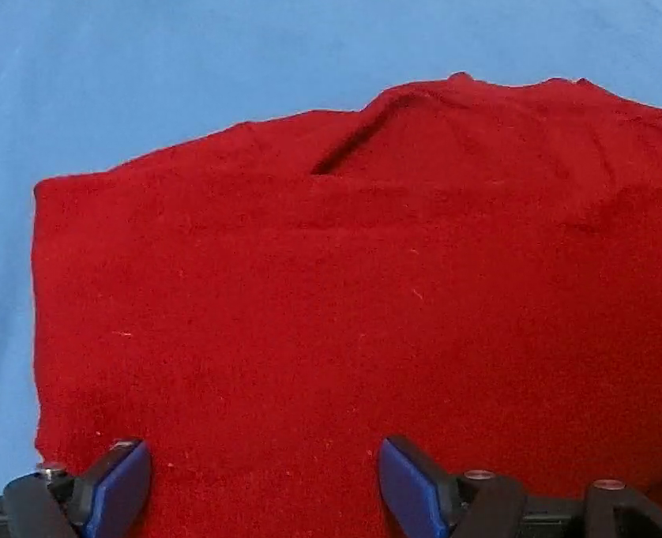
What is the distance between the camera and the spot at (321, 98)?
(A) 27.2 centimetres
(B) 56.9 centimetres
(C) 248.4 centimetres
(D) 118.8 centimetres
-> (A)
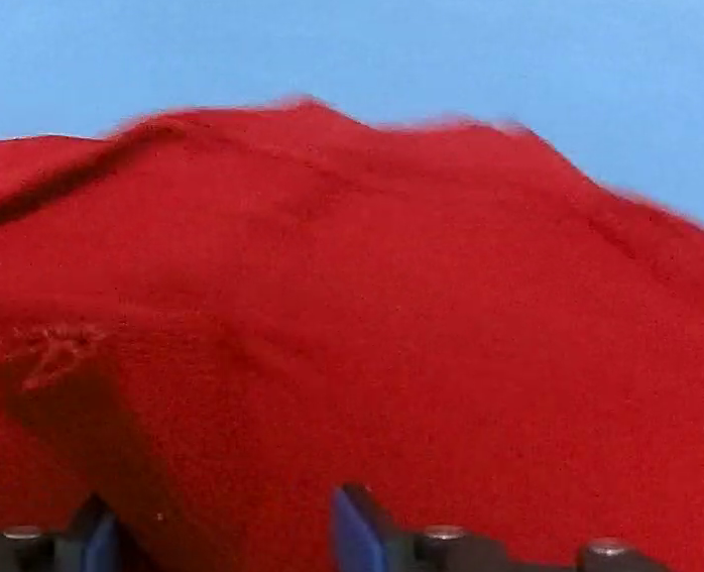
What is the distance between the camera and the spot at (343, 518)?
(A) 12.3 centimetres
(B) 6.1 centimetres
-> (A)
